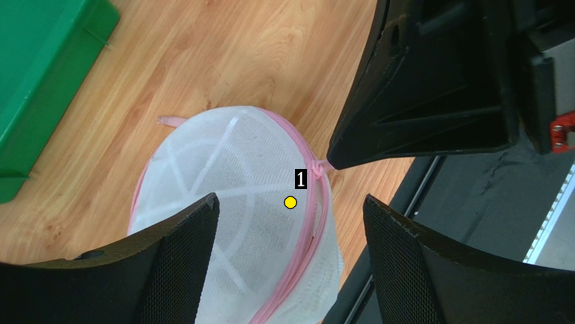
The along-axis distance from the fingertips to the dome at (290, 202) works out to 1cm.
